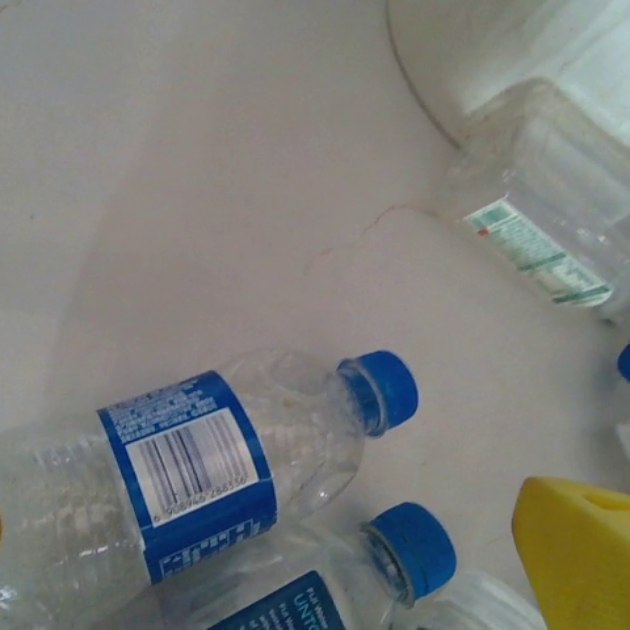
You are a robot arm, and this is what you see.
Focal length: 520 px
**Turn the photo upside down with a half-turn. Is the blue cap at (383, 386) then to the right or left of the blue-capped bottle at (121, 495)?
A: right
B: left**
B

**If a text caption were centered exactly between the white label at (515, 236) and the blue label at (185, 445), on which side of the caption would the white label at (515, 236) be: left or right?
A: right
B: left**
A

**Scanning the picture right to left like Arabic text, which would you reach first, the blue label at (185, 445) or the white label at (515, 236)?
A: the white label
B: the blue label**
A

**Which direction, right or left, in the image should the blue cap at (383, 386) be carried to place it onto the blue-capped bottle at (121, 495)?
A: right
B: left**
B

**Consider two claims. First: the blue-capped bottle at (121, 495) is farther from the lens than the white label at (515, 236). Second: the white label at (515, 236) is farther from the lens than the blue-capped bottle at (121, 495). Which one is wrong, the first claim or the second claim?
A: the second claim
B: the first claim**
B

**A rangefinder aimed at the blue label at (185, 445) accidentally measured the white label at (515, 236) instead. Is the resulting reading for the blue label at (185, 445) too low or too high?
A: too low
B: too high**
B

